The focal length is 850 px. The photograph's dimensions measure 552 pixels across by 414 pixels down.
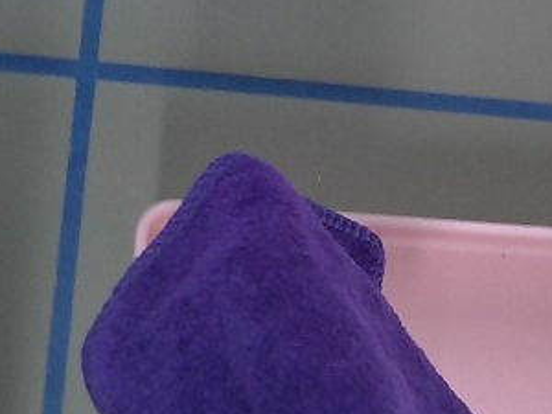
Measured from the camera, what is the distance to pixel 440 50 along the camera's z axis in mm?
465

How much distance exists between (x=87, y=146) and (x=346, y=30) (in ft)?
0.500

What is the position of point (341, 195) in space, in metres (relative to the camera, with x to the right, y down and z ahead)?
(0.035, -0.006, 0.457)

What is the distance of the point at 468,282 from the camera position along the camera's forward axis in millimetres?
459

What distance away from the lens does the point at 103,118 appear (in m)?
0.444

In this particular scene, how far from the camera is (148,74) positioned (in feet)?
1.468

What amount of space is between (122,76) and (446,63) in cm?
17.6

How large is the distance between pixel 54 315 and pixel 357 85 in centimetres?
20.1

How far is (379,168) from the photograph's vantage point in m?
0.460

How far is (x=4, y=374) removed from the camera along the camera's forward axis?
43.6 centimetres

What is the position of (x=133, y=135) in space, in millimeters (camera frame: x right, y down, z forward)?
(-75, -38, 446)

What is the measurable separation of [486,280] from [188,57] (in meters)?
0.199

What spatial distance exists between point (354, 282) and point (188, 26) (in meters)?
0.304

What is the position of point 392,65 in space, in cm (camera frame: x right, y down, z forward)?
(6.4, -7.7, 46.2)

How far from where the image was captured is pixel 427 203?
0.462 m

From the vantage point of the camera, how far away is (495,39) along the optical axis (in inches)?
18.46

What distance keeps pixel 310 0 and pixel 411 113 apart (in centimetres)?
8.2

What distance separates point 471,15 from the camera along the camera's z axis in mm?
468
